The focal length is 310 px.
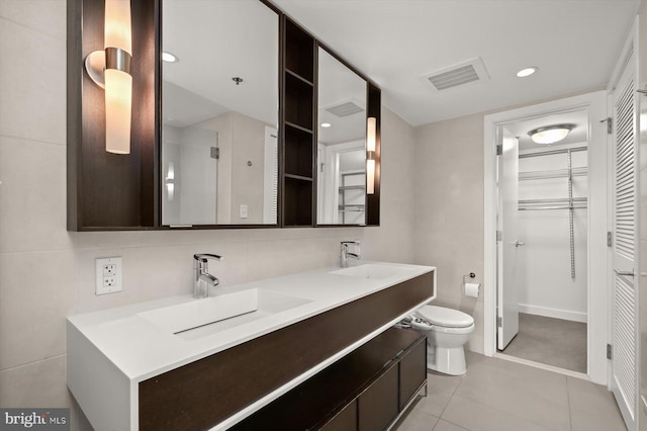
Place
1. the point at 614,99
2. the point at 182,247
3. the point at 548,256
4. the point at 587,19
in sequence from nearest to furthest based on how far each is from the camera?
1. the point at 182,247
2. the point at 587,19
3. the point at 614,99
4. the point at 548,256

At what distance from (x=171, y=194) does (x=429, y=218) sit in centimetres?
267

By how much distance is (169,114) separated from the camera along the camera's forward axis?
1.19 meters

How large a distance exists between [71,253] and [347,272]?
141 cm

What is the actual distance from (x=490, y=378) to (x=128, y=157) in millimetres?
2832

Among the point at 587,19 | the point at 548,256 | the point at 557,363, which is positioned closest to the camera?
the point at 587,19

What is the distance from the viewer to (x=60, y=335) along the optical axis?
39.8 inches

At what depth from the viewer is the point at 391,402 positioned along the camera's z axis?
176cm

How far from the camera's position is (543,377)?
8.13 ft

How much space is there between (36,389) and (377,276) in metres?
1.80

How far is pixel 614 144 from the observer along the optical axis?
2.21 metres

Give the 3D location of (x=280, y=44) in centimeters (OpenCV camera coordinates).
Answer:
(-22, -88, 160)

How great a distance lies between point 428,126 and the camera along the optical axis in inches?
130

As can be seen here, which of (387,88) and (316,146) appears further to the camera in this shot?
(387,88)

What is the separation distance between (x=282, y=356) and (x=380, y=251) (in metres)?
1.83

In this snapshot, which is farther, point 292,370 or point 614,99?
point 614,99

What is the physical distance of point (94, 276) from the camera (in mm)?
1094

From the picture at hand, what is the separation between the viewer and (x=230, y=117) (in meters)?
1.45

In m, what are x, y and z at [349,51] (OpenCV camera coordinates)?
(0.16, -1.04, 1.98)

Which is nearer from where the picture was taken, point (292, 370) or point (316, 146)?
point (292, 370)

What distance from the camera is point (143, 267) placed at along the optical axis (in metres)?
1.22

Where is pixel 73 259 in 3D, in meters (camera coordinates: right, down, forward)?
(-0.84, 0.15, 1.05)

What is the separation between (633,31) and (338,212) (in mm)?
1827
